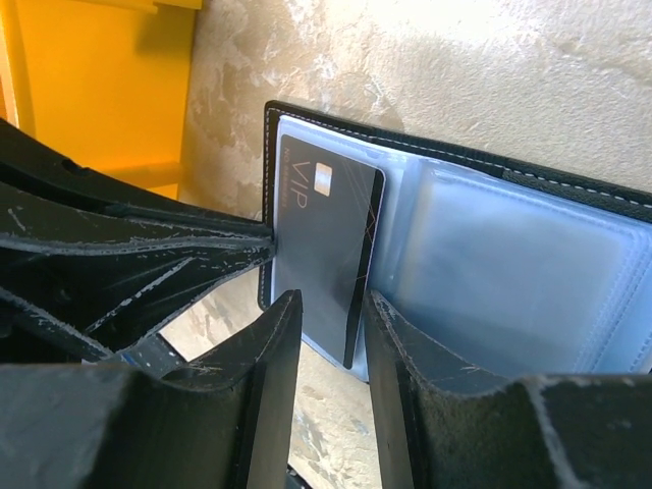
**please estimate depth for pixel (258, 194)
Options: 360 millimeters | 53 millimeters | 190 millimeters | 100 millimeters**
190 millimeters

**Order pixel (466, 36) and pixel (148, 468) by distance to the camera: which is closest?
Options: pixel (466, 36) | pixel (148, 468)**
pixel (148, 468)

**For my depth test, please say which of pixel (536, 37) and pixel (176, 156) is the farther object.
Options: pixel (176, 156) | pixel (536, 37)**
pixel (176, 156)

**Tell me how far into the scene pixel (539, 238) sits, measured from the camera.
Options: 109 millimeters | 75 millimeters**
109 millimeters

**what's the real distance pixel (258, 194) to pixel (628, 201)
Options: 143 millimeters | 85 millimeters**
143 millimeters

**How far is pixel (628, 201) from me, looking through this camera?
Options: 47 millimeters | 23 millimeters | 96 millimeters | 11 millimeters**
96 millimeters

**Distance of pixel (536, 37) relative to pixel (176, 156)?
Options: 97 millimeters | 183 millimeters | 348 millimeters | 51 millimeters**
183 millimeters

